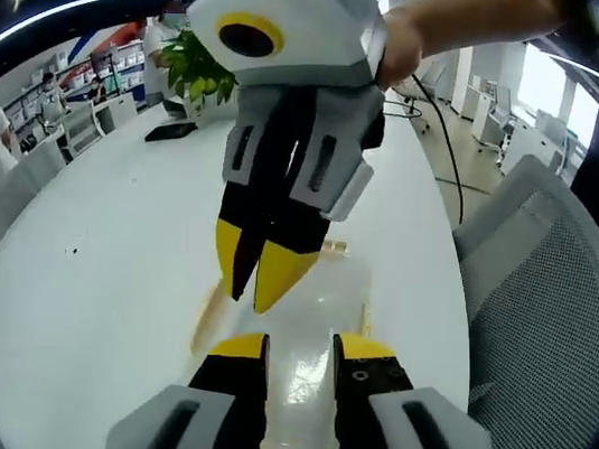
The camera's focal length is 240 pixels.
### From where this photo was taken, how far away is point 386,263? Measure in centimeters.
About 27.0 centimeters

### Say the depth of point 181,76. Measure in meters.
About 0.539 meters

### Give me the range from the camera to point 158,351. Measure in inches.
About 7.3 inches

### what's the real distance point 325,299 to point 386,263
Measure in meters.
About 0.090 meters

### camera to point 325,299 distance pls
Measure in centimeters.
About 23.8 centimeters

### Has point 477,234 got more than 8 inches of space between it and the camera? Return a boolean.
True

